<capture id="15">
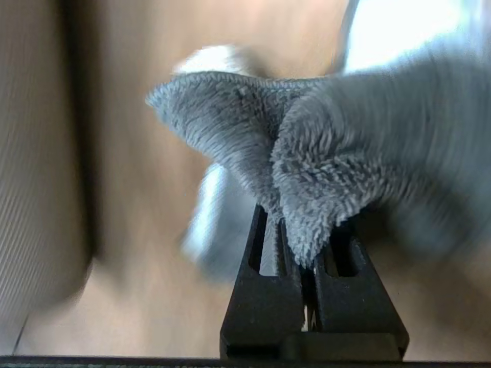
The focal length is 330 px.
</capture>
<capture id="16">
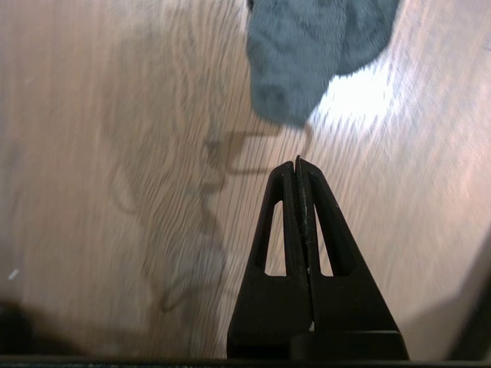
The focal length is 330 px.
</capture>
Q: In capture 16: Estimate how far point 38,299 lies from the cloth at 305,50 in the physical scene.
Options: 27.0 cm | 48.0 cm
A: 48.0 cm
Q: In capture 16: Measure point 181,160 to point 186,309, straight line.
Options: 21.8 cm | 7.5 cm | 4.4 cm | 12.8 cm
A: 21.8 cm
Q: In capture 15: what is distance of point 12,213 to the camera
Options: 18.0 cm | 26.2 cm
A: 26.2 cm
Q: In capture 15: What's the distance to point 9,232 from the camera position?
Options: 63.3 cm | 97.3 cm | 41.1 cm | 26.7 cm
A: 26.7 cm
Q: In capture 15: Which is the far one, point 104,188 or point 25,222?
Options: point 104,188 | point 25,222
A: point 104,188
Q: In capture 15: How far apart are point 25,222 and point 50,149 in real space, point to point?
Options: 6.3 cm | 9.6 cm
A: 6.3 cm
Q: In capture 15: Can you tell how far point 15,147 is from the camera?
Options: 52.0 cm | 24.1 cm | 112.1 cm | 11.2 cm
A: 24.1 cm
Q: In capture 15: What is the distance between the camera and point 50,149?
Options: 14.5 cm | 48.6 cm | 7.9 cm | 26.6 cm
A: 26.6 cm
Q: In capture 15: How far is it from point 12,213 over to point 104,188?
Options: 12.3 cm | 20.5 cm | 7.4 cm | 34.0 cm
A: 7.4 cm
